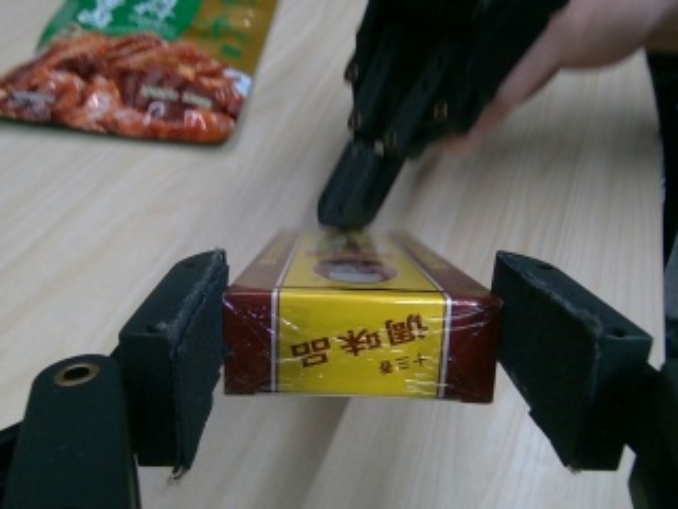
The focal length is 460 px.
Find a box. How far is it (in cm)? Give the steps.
Position in the image: (359, 319)
Edge pixels: (225, 309), (498, 319)
Size in pixels = sqrt((498 - 225)^2 + (319 - 309)^2) = 273 px
Actual size ≈ 4.9 cm
Depth = focal length * actual size / size in pixels = 460 * 4.9 / 273 = 8.3 cm
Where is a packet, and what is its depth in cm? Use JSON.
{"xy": [140, 71], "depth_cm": 29.2}
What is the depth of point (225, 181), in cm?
25.4
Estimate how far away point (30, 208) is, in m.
0.235
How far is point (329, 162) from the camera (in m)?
0.267
